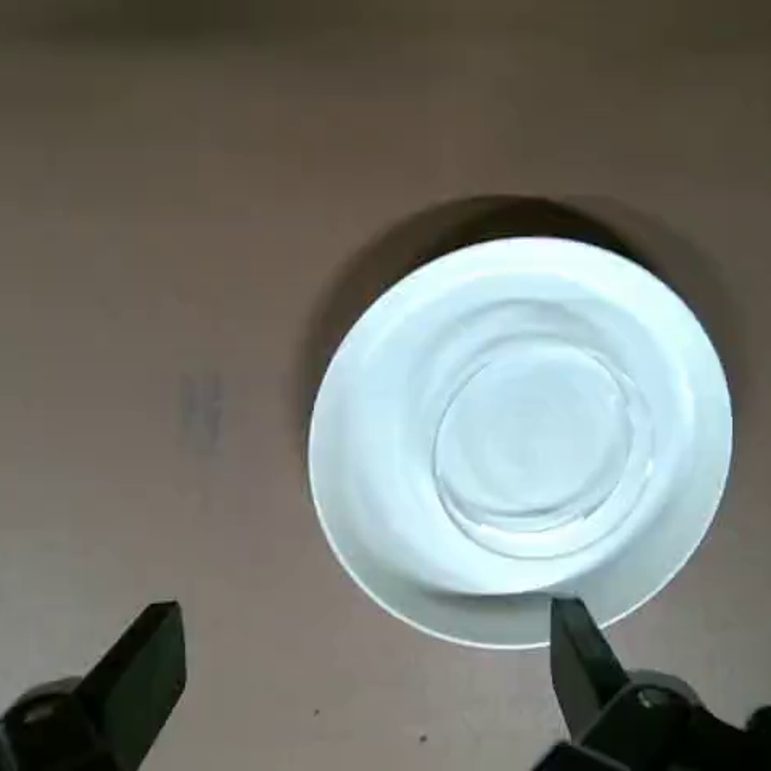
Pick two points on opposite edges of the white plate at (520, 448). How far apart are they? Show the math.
Real span ≈ 18.3 cm
Opposite edges: (317, 508), (723, 373)
Span in pixels = √((723 - 317)² + (508 - 373)²) = 428 px
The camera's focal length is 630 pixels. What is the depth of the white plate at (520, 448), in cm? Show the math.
Depth = focal length · real span / span in pixels = 630 · 18.3 / 428 = 26.9 cm
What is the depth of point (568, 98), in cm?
25.6
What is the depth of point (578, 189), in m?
0.263
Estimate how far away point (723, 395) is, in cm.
26.7
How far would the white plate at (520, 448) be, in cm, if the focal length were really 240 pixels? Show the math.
Depth = focal length · real span / span in pixels = 240 · 18.3 / 428 = 10.3 cm
